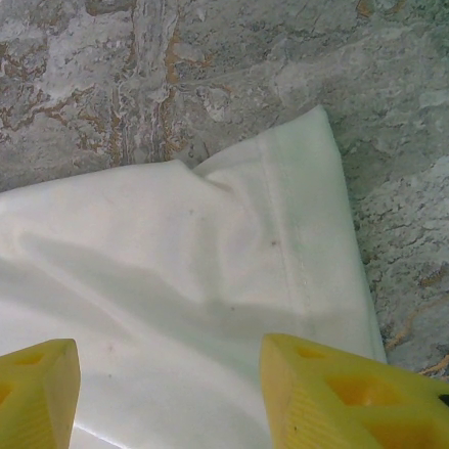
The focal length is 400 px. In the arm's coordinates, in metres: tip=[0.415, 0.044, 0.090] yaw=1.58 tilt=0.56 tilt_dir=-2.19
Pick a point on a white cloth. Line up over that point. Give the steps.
White cloth: at (165, 265)
Spot straight below the gripper: (241, 282)
Error right in the picture ≈ -0.032 m
Error up in the picture ≈ 0.002 m
Picture right, in the arm's axes = (cos(yaw), sin(yaw)) = (cos(1.58), sin(1.58)) = (-0.009, 1.000)
Picture up, in the arm's axes = (-sin(yaw), cos(yaw)) = (-1.000, -0.009)
Move = error right × picture right + error up × picture up = -0.032 × (-0.009, 1.000) + 0.002 × (-1.000, -0.009) = (-0.002, -0.032) m
Target = tip + move = (0.415, 0.044) + (-0.002, -0.032) = (0.413, 0.012) m
Distance to move = √((-0.002)² + (-0.032)²) = 0.032 m
Already lined up (within 0.02 m)? 0.032 ≥ 0.02, so no
